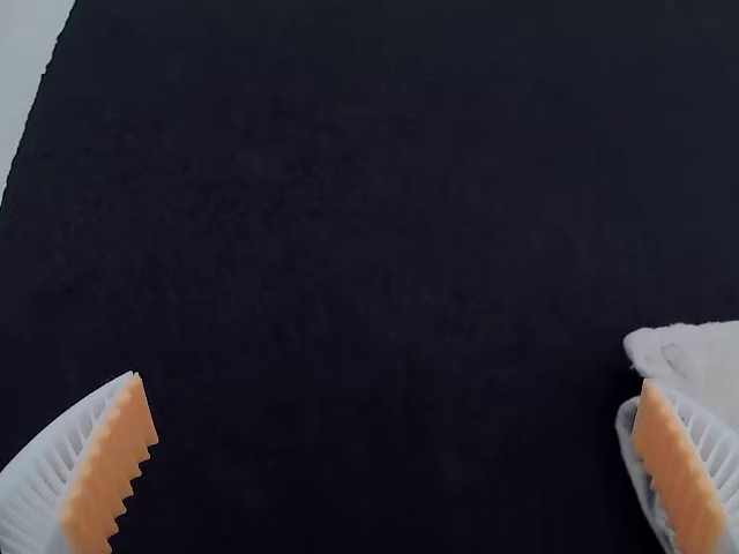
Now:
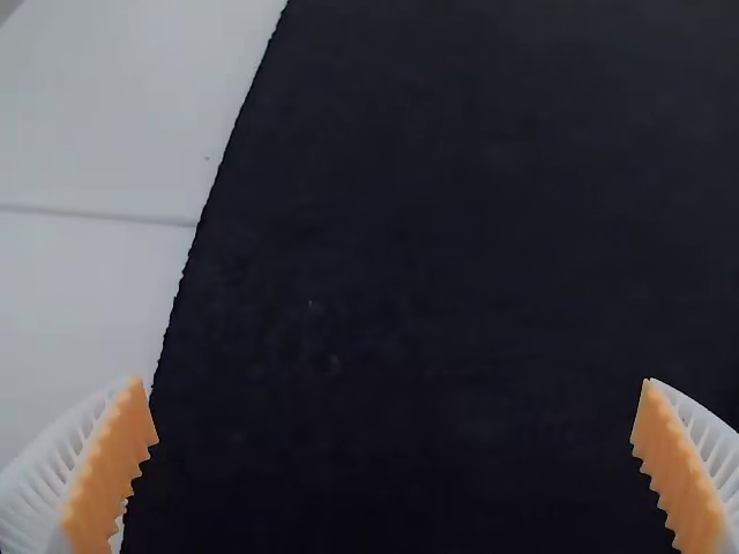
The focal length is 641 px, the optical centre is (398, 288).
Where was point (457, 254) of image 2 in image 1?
[210, 291]
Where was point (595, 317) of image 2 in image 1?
[372, 340]
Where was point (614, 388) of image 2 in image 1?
[401, 424]
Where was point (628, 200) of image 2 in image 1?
[418, 180]
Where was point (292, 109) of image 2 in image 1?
[54, 152]
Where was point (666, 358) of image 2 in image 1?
[468, 375]
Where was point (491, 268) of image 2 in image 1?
[247, 301]
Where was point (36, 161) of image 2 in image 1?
out of view
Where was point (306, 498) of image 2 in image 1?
out of view
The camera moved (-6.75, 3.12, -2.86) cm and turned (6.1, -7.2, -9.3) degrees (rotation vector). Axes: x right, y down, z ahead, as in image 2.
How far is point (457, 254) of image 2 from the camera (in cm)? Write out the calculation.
Match in image 1: (210, 291)
Lens distortion: too large to triangulate
Depth by eye ≈ 26.6 cm
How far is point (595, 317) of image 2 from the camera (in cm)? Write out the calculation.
Match in image 1: (372, 340)
Lens distortion: too large to triangulate
Depth by eye ≈ 25.5 cm
